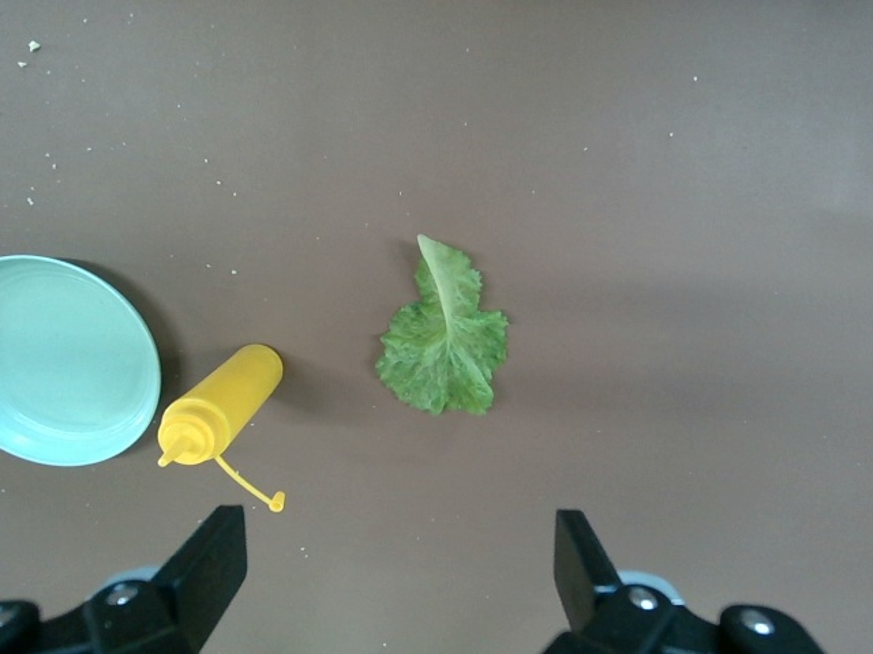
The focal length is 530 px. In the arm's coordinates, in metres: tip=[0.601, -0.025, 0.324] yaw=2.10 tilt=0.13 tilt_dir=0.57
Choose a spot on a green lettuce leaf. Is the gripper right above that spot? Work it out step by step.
Green lettuce leaf: at (444, 344)
Where the gripper would land: (422, 309)
Error right in the image ≈ 0.019 m
Error up in the image ≈ -0.027 m
Image right, in the arm's axes = (cos(yaw), sin(yaw)) = (cos(2.10), sin(2.10)) = (-0.505, 0.863)
Image up, in the arm's axes = (-sin(yaw), cos(yaw)) = (-0.863, -0.505)
Move = error right × image right + error up × image up = 0.019 × (-0.505, 0.863) + (-0.027) × (-0.863, -0.505) = (0.014, 0.030) m
New position = tip + move = (0.601, -0.025) + (0.014, 0.030) = (0.615, 0.005) m
Distance to move = √(0.014² + 0.030²) = 0.033 m
Lined up (within 0.02 m)? 0.033 ≥ 0.02, so no
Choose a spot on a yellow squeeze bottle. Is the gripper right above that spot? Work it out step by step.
Yellow squeeze bottle: at (201, 423)
Where the gripper would land: (422, 309)
Error right in the image ≈ -0.145 m
Error up in the image ≈ -0.045 m
Image right, in the arm's axes = (cos(yaw), sin(yaw)) = (cos(2.10), sin(2.10)) = (-0.505, 0.863)
Image up, in the arm's axes = (-sin(yaw), cos(yaw)) = (-0.863, -0.505)
Move = error right × image right + error up × image up = -0.145 × (-0.505, 0.863) + (-0.045) × (-0.863, -0.505) = (0.112, -0.102) m
New position = tip + move = (0.601, -0.025) + (0.112, -0.102) = (0.713, -0.127) m
Distance to move = √(0.112² + (-0.102)²) = 0.151 m
Lined up (within 0.02 m)? 0.151 ≥ 0.02, so no
